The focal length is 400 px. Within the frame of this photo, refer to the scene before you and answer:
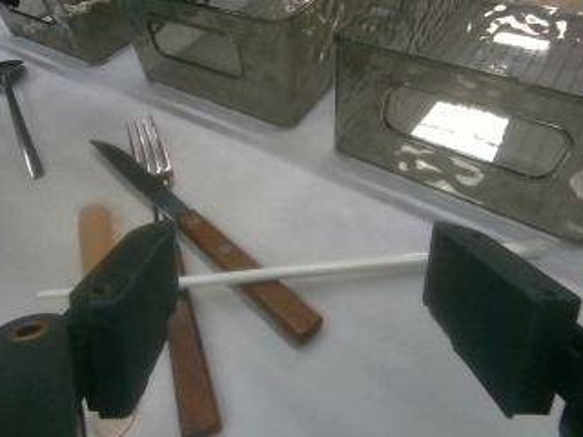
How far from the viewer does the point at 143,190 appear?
23.9 cm

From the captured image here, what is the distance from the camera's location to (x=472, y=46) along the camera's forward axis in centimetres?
33.3

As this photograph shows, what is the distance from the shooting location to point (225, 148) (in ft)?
0.886

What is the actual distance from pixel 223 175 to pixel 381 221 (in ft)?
0.338

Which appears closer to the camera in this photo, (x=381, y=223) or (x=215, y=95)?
(x=381, y=223)

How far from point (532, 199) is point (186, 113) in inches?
9.09

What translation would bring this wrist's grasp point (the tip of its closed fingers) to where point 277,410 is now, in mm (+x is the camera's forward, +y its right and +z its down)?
(53, -7, 74)

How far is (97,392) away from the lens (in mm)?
66

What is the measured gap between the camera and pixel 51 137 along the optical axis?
28.8 centimetres

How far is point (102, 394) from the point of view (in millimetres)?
67

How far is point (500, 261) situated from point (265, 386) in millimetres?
122

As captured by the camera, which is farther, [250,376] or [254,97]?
[254,97]

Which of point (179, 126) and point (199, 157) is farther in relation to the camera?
point (179, 126)

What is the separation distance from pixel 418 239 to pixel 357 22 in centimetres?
12.2

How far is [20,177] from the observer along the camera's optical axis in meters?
0.262

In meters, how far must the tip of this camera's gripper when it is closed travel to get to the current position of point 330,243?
0.107

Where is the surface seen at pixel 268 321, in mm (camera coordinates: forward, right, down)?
(190, -11, 50)

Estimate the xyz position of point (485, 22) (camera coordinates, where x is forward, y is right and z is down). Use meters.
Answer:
(0.359, 0.170, -0.173)

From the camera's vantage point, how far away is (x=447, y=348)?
0.179 metres

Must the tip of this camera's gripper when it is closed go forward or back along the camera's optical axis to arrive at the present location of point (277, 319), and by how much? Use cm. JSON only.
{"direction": "forward", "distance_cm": 7.0}

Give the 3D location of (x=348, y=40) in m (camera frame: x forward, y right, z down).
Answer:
(0.201, 0.028, -0.089)

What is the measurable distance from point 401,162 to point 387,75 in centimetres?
5.4

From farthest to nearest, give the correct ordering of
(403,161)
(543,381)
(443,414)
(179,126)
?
(179,126) > (403,161) > (443,414) > (543,381)

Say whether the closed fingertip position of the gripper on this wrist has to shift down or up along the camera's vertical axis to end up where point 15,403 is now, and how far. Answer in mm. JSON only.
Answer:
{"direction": "down", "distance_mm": 17}

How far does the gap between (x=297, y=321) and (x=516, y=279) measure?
0.116m

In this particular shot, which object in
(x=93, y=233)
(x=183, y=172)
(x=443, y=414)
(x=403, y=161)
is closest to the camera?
(x=443, y=414)

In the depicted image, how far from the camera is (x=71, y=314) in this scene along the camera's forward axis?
65 millimetres
